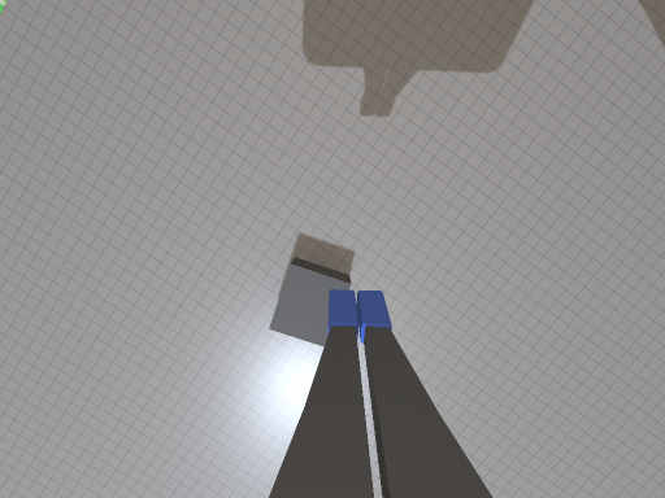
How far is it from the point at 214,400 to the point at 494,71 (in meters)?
0.33

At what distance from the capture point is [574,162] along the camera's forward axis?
0.24 metres

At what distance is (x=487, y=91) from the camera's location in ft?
0.77

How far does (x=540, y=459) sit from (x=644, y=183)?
0.23 m

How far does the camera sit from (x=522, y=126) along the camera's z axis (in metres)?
0.24

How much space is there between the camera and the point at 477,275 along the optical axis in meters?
0.25

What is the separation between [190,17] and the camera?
22.9cm

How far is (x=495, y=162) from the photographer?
0.24m

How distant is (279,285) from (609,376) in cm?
27.1

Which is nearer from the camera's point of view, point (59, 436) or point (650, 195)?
point (650, 195)

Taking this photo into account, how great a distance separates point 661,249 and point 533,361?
126mm

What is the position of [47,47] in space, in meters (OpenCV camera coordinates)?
(-0.201, -0.142, 0.233)

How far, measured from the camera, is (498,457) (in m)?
0.27

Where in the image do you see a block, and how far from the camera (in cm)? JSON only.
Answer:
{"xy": [307, 301], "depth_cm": 22.8}

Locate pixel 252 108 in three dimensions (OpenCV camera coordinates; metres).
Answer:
(-0.057, -0.101, 0.237)

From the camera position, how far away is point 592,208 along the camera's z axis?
0.24 metres

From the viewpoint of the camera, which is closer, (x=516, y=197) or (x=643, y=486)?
(x=516, y=197)
